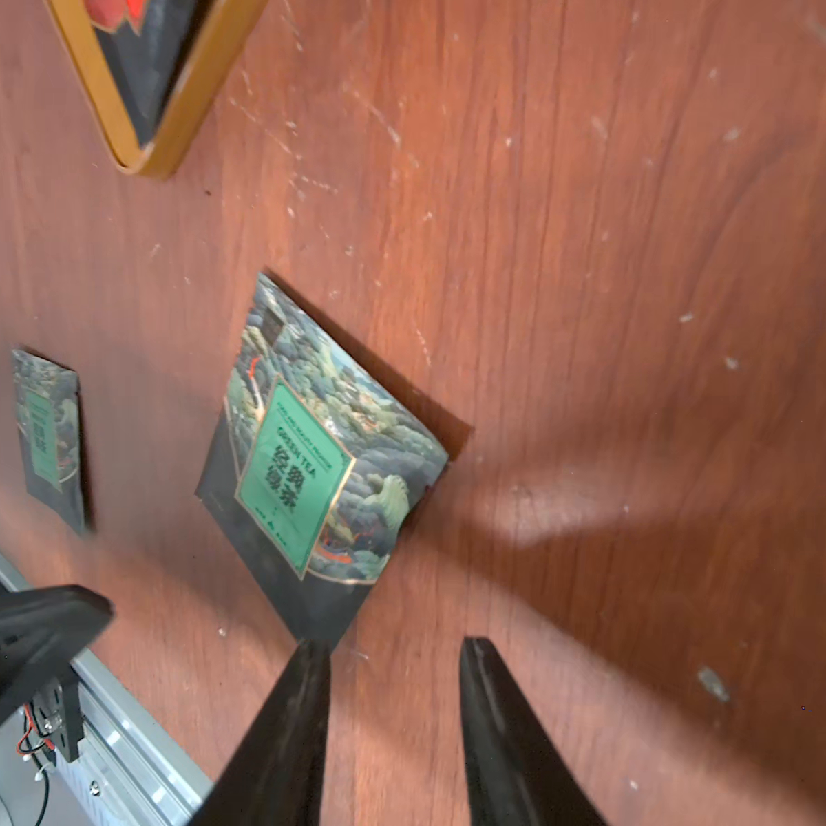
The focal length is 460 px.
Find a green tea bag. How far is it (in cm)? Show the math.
Pixel: (45, 383)
Endpoints: (44, 359), (55, 511)
Apparent span = √((55 - 44)² + (511 - 359)²) = 152 px
Physical span ≈ 8.5 cm
Distance from the camera = focal length · physical span / apparent span = 460 · 8.5 / 152 = 25.7 cm
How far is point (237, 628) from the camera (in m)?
0.180
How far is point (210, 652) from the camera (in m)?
0.197
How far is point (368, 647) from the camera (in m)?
0.141
